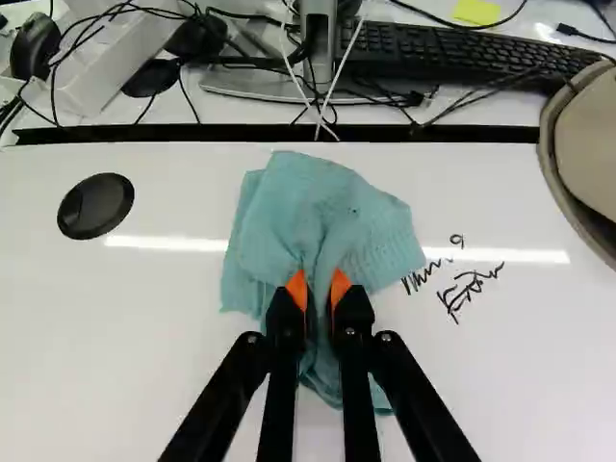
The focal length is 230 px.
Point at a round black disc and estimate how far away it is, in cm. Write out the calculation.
Location: (94, 205)
Edges: (57, 225), (133, 187)
Apparent size = sqrt((133 - 57)^2 + (225 - 187)^2) = 85 px
Real size: about 9.4 cm
Distance = focal length * real size / apparent size = 230 * 9.4 / 85 = 25.4 cm
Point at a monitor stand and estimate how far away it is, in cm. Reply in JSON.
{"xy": [320, 29], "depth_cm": 25.9}
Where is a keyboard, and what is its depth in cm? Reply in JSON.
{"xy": [452, 54], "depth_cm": 30.8}
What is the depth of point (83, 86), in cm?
28.5
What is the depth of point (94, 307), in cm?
22.4
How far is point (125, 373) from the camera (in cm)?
20.3
